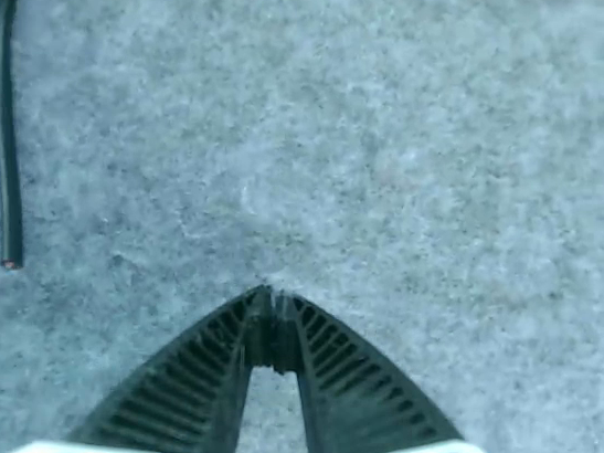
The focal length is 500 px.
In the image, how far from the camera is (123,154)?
0.141 m

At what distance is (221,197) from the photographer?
141 mm

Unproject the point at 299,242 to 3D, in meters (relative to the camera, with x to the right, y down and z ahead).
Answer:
(-0.001, 0.005, 0.141)

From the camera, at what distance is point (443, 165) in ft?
0.475

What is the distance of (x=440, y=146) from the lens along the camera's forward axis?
0.145m

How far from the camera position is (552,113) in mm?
149

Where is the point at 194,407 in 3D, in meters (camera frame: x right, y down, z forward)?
(-0.019, 0.032, 0.090)

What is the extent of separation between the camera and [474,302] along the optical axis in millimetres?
142

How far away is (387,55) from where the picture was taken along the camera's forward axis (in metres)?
0.148

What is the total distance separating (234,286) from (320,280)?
0.079 feet

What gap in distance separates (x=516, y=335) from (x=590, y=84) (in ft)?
0.261

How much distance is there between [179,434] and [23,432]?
0.237ft

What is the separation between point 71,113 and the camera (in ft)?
0.467

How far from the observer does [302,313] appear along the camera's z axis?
116 millimetres

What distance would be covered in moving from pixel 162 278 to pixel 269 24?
0.264 ft

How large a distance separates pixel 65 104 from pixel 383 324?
10.9 cm

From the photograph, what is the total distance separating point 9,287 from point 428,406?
4.40 inches

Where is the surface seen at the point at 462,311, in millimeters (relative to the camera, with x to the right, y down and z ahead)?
(45, 24, 141)
